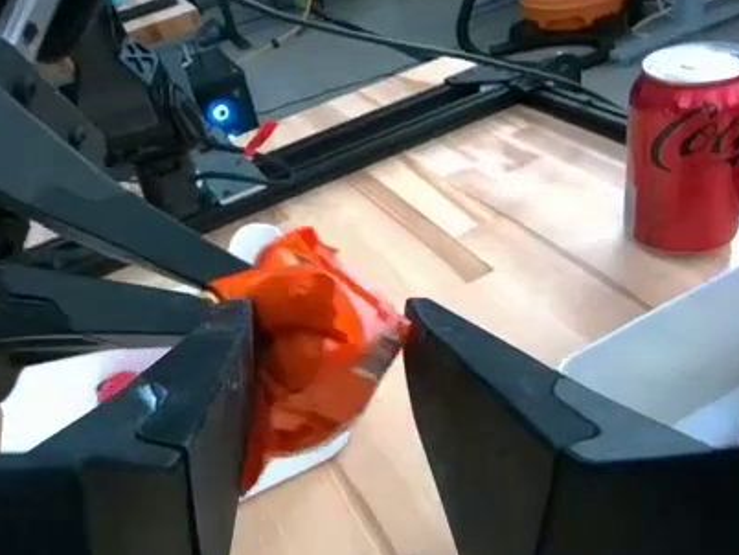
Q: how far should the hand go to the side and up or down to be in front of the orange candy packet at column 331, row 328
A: Left: 0.3 centimeters / up: 0.5 centimeters
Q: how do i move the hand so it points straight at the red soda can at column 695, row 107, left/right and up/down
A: Right: 21.4 centimeters / up: 0.3 centimeters
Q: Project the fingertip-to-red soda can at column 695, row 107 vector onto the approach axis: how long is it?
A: 23.5 centimeters
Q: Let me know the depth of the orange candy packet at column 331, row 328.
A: 10.0 centimeters
